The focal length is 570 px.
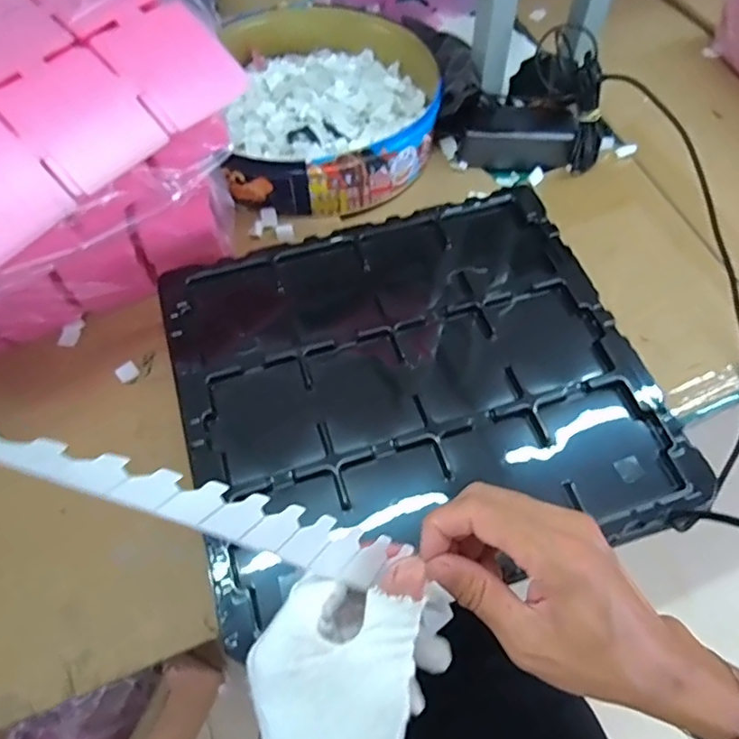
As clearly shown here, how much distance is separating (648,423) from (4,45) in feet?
1.864

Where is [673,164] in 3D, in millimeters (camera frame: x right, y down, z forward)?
(348, -234, 656)

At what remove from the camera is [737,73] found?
2.395ft

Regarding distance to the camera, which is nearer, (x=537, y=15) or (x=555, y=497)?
(x=555, y=497)

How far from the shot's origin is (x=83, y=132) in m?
0.400

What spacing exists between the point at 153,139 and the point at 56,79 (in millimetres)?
78

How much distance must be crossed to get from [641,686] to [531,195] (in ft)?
1.426

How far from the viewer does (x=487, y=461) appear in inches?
17.61

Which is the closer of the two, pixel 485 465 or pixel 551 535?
pixel 551 535

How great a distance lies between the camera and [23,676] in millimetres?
424

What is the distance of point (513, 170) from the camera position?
68.2cm

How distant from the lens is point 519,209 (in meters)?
0.553

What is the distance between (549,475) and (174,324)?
0.337 meters

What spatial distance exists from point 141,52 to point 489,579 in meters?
0.429

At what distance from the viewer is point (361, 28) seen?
28.31 inches

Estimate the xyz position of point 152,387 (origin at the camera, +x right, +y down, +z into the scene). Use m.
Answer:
(-0.210, 0.018, 0.551)

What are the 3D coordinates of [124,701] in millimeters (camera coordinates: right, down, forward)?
(-395, 536, 917)

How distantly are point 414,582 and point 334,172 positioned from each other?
44.7 cm

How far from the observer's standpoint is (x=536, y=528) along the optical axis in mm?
276

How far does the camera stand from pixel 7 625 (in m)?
0.445

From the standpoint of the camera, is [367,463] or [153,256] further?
[153,256]

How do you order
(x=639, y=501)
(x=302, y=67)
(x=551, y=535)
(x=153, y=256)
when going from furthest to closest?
(x=302, y=67)
(x=153, y=256)
(x=639, y=501)
(x=551, y=535)

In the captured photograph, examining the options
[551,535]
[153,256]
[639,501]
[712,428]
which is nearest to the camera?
[551,535]
